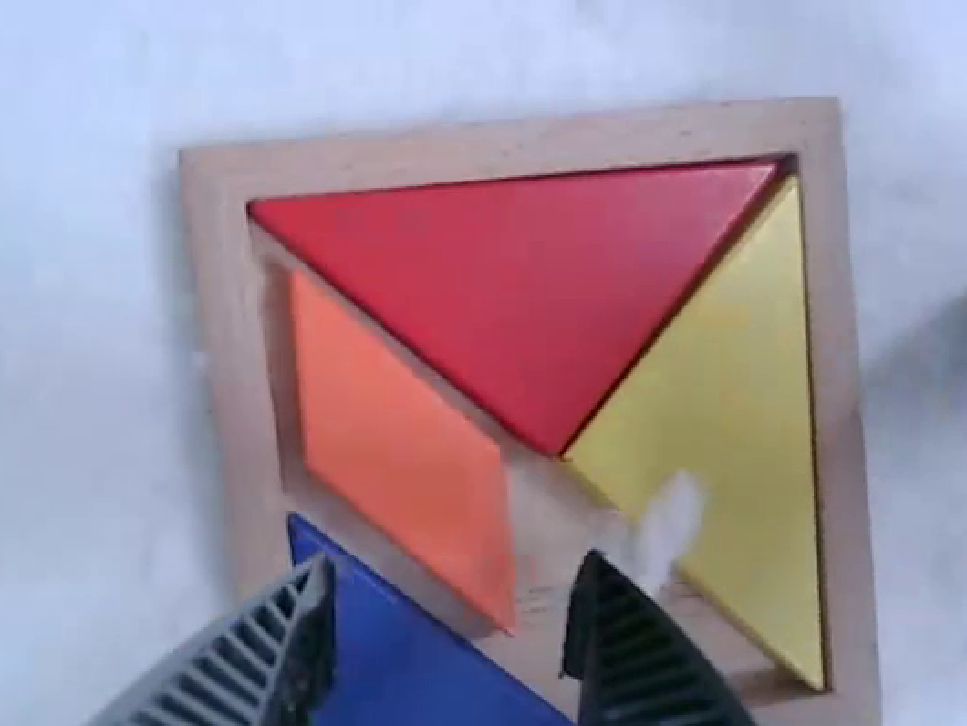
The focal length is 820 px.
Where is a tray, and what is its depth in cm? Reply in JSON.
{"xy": [214, 365], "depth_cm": 14.9}
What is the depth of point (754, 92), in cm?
16.3
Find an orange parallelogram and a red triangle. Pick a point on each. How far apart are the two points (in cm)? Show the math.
Orange parallelogram: pixel (391, 445), depth ≈ 15.0 cm
Red triangle: pixel (530, 276), depth ≈ 15.2 cm
Offset in the image plane ≈ 4.0 cm
Depth offset = 15.2 - 15.0 = 0.2 cm
Total distance = √(offset in the image plane² + depth offset²) = √(4.0² + 0.2²) = 4.0 cm
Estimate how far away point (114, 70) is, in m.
0.146
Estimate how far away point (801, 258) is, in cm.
15.8
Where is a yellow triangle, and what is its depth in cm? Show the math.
Position in the image: (721, 438)
Edges: (571, 445), (813, 432)
Size in the image = √((813 - 571)² + (445 - 432)²) = 242 px
Actual size ≈ 4.9 cm
Distance = focal length × actual size / size in the image = 820 × 4.9 / 242 = 16.6 cm
